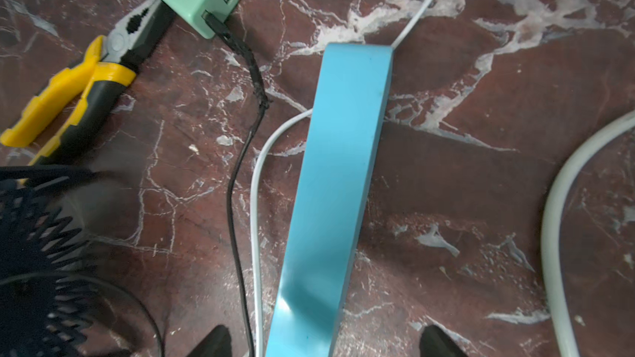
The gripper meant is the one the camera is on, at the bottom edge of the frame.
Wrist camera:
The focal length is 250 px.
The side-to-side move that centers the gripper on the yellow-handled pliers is 166 millimetres to the left.
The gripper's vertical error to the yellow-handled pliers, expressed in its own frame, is 77 millimetres up.
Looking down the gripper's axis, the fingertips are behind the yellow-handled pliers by 137 millimetres.
